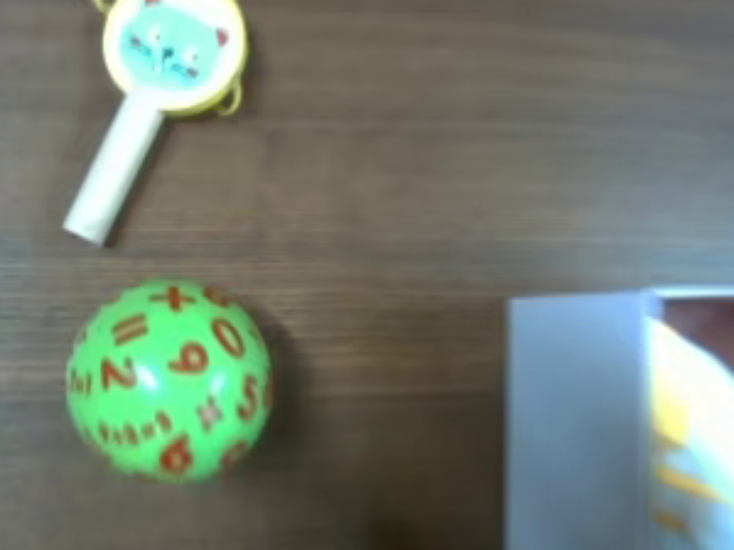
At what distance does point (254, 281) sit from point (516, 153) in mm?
125

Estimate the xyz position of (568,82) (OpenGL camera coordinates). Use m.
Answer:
(0.086, 0.083, -0.354)

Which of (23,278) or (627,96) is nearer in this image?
(23,278)

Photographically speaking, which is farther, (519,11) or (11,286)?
(519,11)

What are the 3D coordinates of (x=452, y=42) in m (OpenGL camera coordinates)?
(0.035, 0.095, -0.340)

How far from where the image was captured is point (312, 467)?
0.308 m

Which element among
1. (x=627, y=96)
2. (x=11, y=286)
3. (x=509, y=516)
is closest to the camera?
(x=11, y=286)

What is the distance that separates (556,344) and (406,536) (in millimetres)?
98

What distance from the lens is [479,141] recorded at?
340 mm

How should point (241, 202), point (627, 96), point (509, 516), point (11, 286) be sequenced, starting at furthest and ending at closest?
point (627, 96) > point (509, 516) > point (241, 202) > point (11, 286)

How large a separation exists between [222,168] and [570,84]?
6.16 inches

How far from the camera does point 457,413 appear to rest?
0.328 m

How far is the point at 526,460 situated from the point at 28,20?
0.251 metres

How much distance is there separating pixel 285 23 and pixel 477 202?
105mm

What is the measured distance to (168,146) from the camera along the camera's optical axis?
30.1cm

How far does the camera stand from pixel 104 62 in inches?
11.67

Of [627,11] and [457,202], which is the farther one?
[627,11]

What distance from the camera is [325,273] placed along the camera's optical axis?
1.035ft

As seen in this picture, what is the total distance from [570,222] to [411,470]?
12.7cm

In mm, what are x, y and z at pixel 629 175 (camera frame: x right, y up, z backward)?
(116, 43, -361)

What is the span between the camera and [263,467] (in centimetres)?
30.2

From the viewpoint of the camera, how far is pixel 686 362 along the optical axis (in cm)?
30.2

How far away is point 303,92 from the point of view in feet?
1.045
